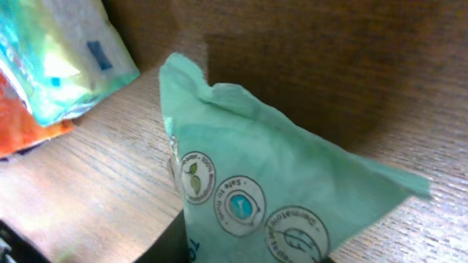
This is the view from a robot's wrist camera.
- Someone meant to say 'the left one' of the tissue packet at pixel <67, 65> and the teal packet at pixel <285, 194>, as the camera sees them, but said 'the right one' by mistake. Which did they intend, the tissue packet at pixel <67, 65> or the teal packet at pixel <285, 194>?
- The tissue packet.
- In a depth map where nearer surfaces are rendered brighter, which of the tissue packet at pixel <67, 65> or the teal packet at pixel <285, 194> would appear darker?
- The tissue packet.
- If the teal packet at pixel <285, 194> tows the tissue packet at pixel <67, 65> behind it, which way is the pair heading in the image, left or right?
- Right.
